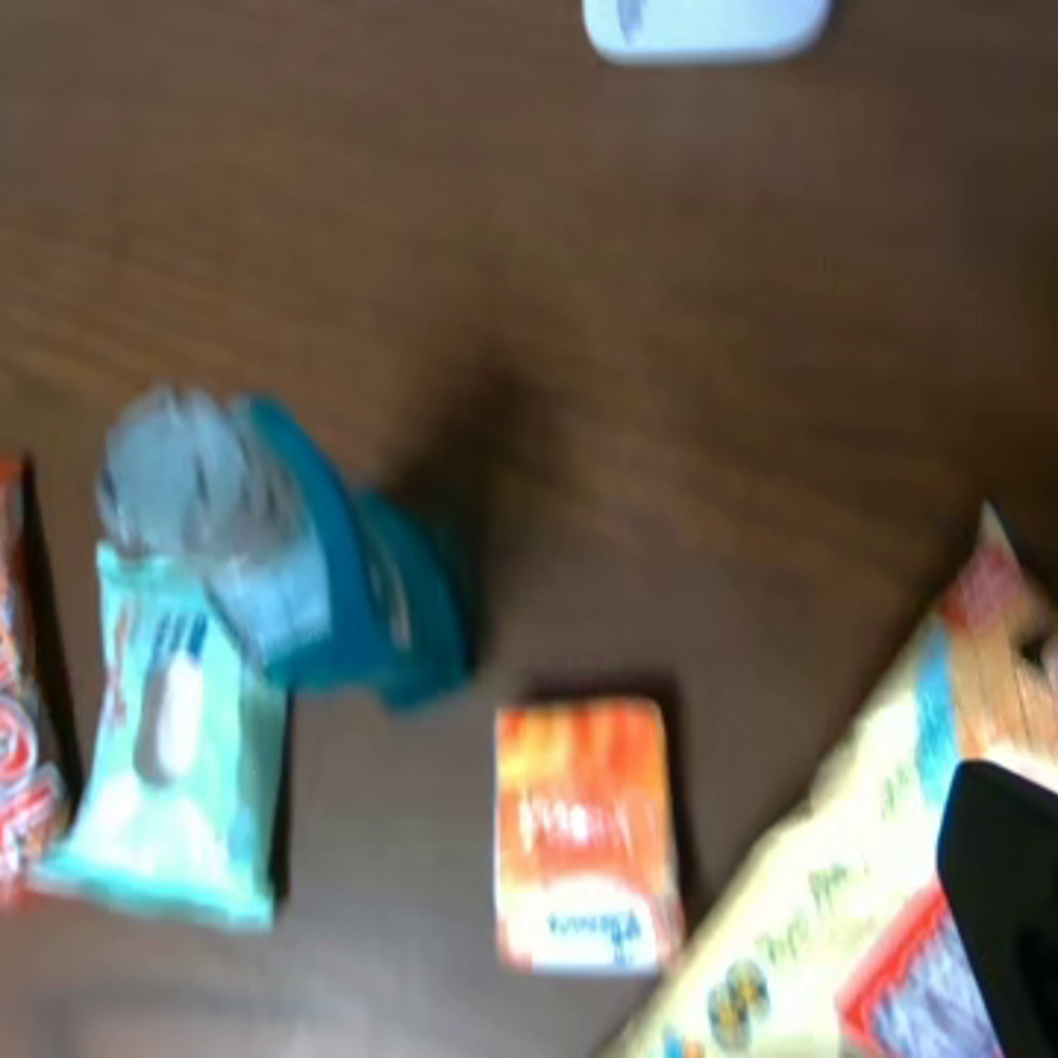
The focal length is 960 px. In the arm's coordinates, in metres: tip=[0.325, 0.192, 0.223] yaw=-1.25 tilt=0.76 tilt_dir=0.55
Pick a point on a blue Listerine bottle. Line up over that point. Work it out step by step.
Blue Listerine bottle: pixel (224, 498)
Going straight down, the gripper lands at: (574, 841)
Offset right in the image ~ -0.054 m
Offset up in the image ~ 0.064 m
Image right, in the arm's axes = (cos(yaw), sin(yaw)) = (cos(-1.25), sin(-1.25)) = (0.315, -0.949)
Image up, in the arm's axes = (-sin(yaw), cos(yaw)) = (0.949, 0.315)
Move = offset right * image right + offset up * image up = -0.054 * (0.315, -0.949) + 0.064 * (0.949, 0.315) = (0.044, 0.071) m
New position = tip + move = (0.325, 0.192) + (0.044, 0.071) = (0.369, 0.263) m
Distance to move = sqrt(0.044**2 + 0.071**2) = 0.084 m
Lined up before the move (within 0.02 m)? 0.084 >= 0.02, so no
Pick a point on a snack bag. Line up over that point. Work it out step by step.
Snack bag: pixel (592, 921)
Going straight down, the gripper lands at: (574, 841)
Offset right in the image ~ 0.004 m
Offset up in the image ~ -0.021 m
Image right, in the arm's axes = (cos(yaw), sin(yaw)) = (cos(-1.25), sin(-1.25)) = (0.315, -0.949)
Image up, in the arm's axes = (-sin(yaw), cos(yaw)) = (0.949, 0.315)
Move = offset right * image right + offset up * image up = 0.004 * (0.315, -0.949) + (-0.021) * (0.949, 0.315) = (-0.019, -0.010) m
New position = tip + move = (0.325, 0.192) + (-0.019, -0.010) = (0.306, 0.182) m
Distance to move = sqrt((-0.019)**2 + (-0.010)**2) = 0.021 m
Lined up before the move (within 0.02 m)? 0.021 >= 0.02, so no
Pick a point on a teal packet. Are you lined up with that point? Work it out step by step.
Teal packet: pixel (160, 853)
Going straight down, the gripper lands at: (574, 841)
Offset right in the image ~ -0.134 m
Offset up in the image ~ -0.004 m
Image right, in the arm's axes = (cos(yaw), sin(yaw)) = (cos(-1.25), sin(-1.25)) = (0.315, -0.949)
Image up, in the arm's axes = (-sin(yaw), cos(yaw)) = (0.949, 0.315)
Move = offset right * image right + offset up * image up = -0.134 * (0.315, -0.949) + (-0.004) * (0.949, 0.315) = (-0.046, 0.126) m
New position = tip + move = (0.325, 0.192) + (-0.046, 0.126) = (0.279, 0.318) m
Distance to move = sqrt((-0.046)**2 + 0.126**2) = 0.134 m
Lined up (within 0.02 m)? 0.134 >= 0.02, so no
